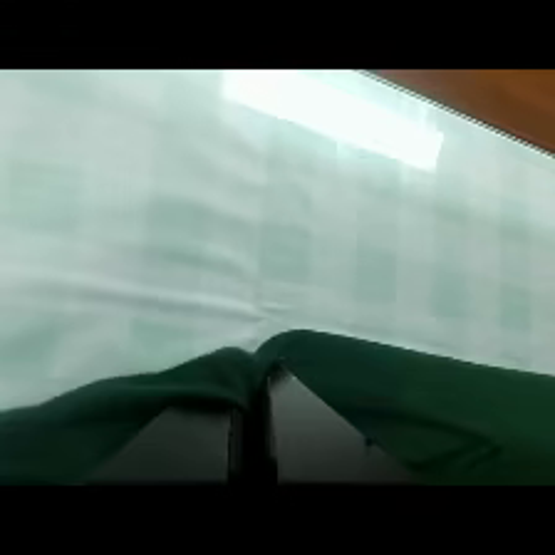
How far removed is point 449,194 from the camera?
0.47 meters

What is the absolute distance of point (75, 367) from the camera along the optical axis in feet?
1.01

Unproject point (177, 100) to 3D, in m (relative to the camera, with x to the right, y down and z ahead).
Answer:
(-0.049, -0.111, 0.354)

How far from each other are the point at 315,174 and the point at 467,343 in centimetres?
17.9

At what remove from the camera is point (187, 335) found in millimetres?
339

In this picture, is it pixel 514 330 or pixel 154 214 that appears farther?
pixel 514 330

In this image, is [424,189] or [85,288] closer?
[85,288]

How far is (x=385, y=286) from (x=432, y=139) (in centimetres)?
13.2

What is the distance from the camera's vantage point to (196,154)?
35.7 cm

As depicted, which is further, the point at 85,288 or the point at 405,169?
the point at 405,169

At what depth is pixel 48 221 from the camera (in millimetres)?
307

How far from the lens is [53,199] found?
12.21 inches

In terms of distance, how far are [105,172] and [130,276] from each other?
2.31 inches

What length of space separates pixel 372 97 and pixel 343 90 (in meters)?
0.03

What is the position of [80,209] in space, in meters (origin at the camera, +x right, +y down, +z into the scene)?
(-0.095, -0.041, 0.316)

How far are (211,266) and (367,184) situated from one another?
14.2 centimetres

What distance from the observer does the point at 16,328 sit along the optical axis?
29.2 centimetres

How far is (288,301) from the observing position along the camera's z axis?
0.38 m

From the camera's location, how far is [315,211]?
0.40 m

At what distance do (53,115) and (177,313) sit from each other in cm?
12.5

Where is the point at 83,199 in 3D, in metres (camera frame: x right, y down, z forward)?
(-0.094, -0.047, 0.318)
